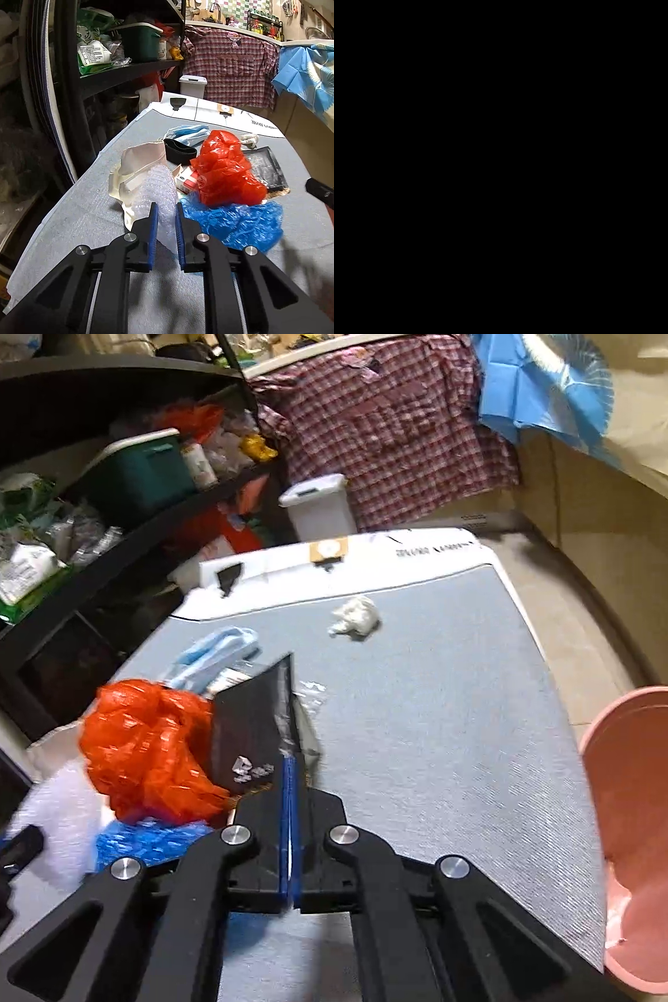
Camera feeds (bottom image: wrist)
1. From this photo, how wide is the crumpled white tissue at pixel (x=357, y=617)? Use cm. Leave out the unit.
4.9
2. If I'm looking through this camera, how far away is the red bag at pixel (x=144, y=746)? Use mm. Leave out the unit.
176
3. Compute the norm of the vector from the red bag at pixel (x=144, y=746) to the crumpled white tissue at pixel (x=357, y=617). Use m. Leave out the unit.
0.218
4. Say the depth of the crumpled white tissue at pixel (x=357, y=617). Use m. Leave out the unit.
0.315
